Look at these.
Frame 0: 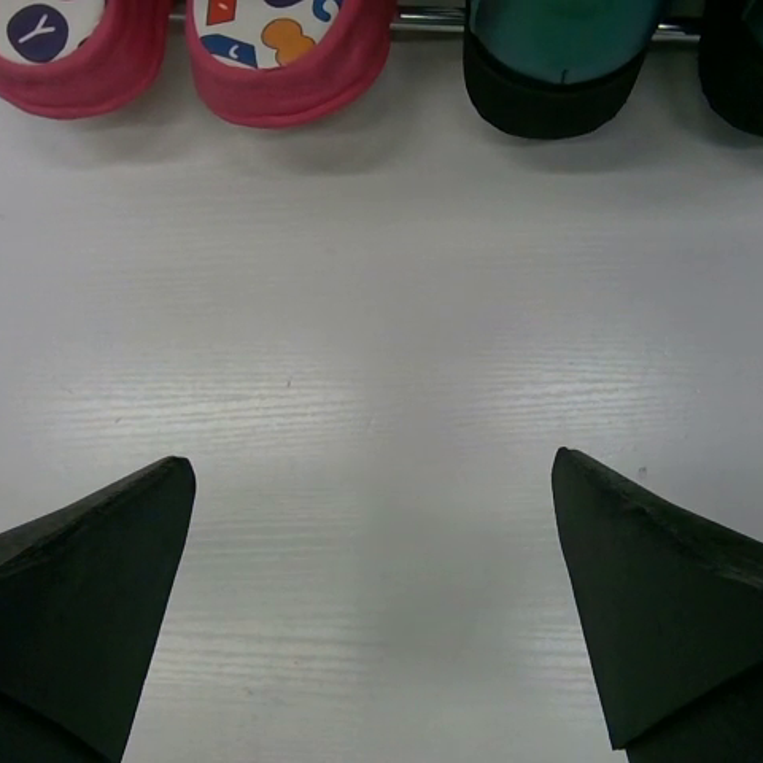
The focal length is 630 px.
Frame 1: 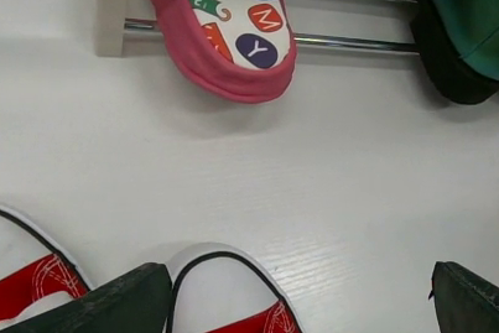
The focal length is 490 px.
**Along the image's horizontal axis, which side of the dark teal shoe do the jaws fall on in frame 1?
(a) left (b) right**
(a)

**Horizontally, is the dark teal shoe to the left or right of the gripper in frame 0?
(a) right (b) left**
(a)

